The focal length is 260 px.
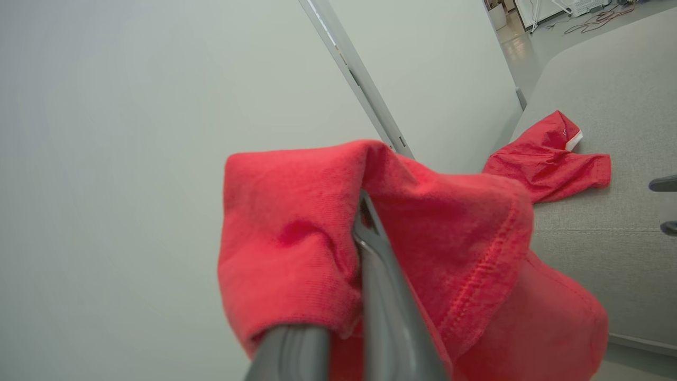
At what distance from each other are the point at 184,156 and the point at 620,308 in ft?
2.488

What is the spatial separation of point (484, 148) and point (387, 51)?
1.985 ft

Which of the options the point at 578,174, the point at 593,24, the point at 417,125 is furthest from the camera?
the point at 593,24

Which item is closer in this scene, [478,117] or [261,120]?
[261,120]

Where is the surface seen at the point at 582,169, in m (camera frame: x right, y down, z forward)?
(0.407, -0.022, 0.413)

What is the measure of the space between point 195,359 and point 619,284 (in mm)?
692

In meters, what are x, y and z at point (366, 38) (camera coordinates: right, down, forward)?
(0.081, -0.414, 0.733)

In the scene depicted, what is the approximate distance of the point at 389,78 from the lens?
77.8 cm

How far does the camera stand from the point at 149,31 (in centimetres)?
41.7

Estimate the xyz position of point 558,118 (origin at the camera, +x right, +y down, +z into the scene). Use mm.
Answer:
(415, -121, 470)

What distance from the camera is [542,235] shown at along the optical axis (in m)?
0.436

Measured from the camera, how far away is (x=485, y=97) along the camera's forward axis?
1111 mm

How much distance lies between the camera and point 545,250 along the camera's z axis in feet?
1.416

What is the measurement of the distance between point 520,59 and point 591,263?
3066 millimetres

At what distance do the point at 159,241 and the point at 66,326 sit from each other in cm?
16.2

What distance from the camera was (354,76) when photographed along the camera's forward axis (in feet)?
2.312

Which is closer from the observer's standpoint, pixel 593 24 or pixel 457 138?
pixel 457 138

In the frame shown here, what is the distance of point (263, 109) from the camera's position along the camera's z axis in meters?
0.535

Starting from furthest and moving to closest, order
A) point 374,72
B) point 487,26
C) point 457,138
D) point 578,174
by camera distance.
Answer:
1. point 487,26
2. point 457,138
3. point 374,72
4. point 578,174

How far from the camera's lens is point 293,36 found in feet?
1.925

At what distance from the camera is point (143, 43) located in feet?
1.348

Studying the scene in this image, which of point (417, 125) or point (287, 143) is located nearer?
point (287, 143)

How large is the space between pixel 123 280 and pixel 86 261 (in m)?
0.056
